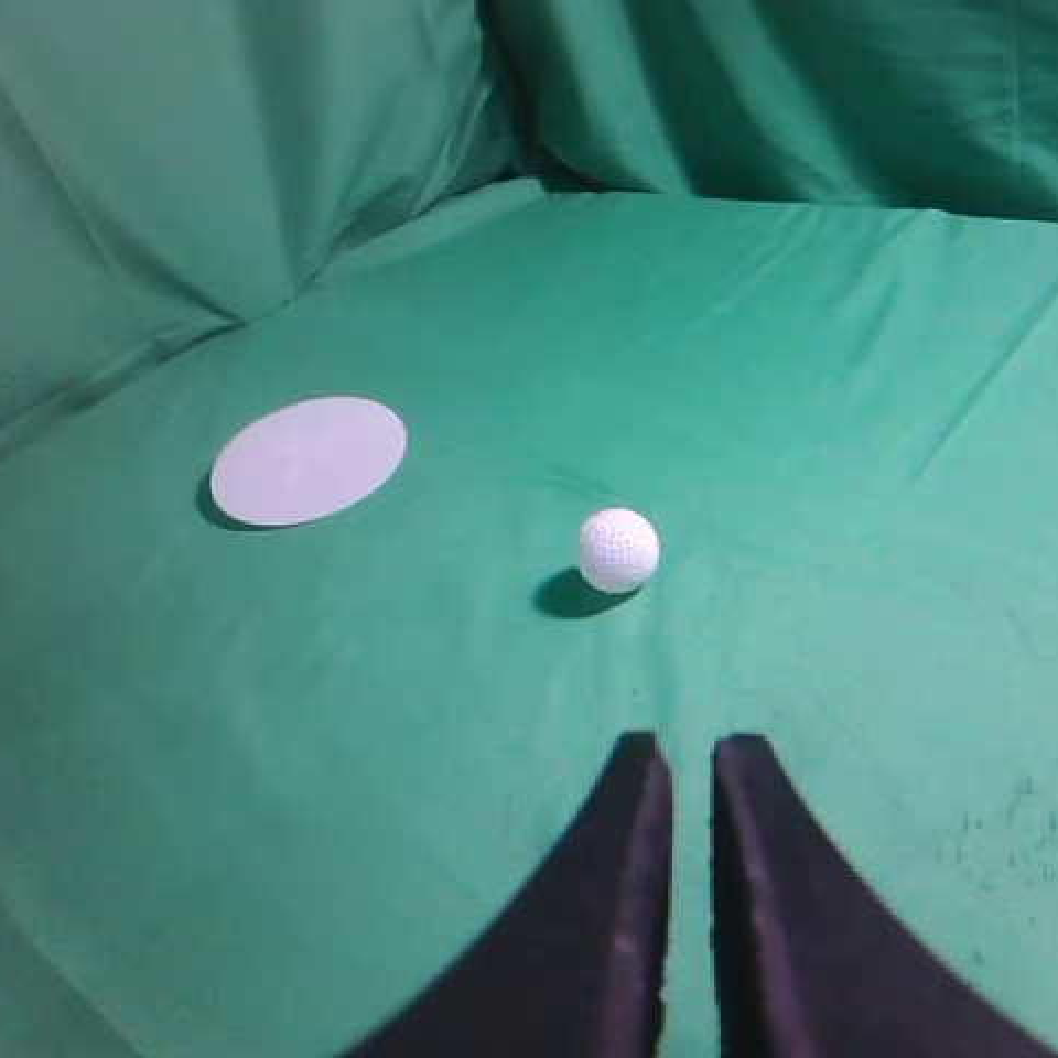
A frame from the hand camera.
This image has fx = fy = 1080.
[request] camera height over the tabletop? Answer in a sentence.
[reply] The camera is at 33.8 cm.
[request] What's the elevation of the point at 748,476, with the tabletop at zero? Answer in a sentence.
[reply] Its height is 0.0 cm.
